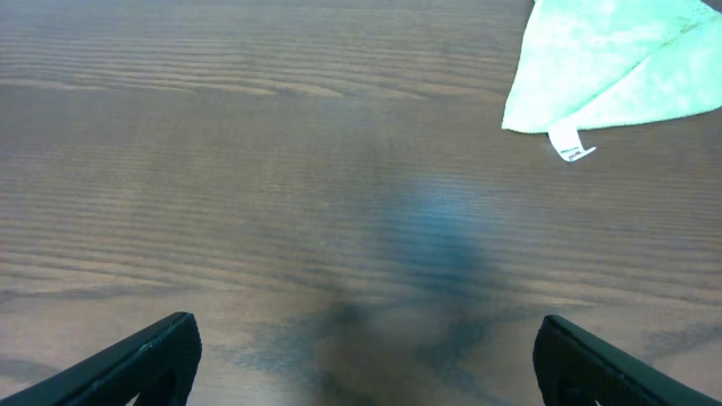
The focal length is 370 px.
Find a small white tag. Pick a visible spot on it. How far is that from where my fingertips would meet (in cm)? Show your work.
Where the fingertips would meet: pixel (360, 333), depth ~ 9.5 cm
Small white tag: pixel (562, 130), depth ~ 30.4 cm
Ahead = object depth - fingertip depth = 30.4 - 9.5 = 20.9 cm
Right of the fingertips ~ 16.6 cm
Down from the fingertips ~ -9.5 cm
Distance = sqrt(ahead**2 + right**2 + down**2) = sqrt(20.9**2 + 16.6**2 + (-9.5)**2) = 28.3 cm
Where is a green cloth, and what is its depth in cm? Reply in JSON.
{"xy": [621, 61], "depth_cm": 35.0}
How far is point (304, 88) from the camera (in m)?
0.333
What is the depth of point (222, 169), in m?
0.285
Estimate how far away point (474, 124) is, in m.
0.308
